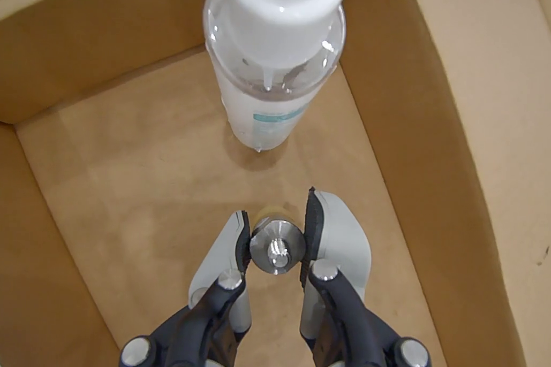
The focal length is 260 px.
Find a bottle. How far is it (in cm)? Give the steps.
Position in the image: (274, 74)
Opposite edges: (206, 46), (343, 46)
Apparent size = 343 − 206 = 137 px
Real size ≈ 3.8 cm
Distance = focal length × real size / apparent size = 260 × 3.8 / 137 = 7.2 cm
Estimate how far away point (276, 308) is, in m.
0.17
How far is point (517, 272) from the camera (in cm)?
11.9
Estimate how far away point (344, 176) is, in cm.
17.0
